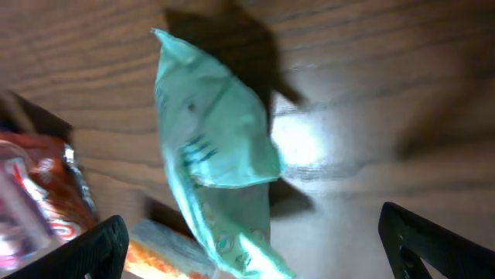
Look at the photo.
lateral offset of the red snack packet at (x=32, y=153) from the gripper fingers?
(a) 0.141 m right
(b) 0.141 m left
(b) 0.141 m left

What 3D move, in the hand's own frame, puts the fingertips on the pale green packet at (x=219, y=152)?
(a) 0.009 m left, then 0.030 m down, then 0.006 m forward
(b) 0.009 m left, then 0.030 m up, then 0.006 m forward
(b) 0.009 m left, then 0.030 m up, then 0.006 m forward

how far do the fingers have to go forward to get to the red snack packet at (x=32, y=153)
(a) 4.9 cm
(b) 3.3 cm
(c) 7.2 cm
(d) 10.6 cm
(c) 7.2 cm

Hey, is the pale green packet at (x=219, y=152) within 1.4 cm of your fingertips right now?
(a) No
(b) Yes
(a) No

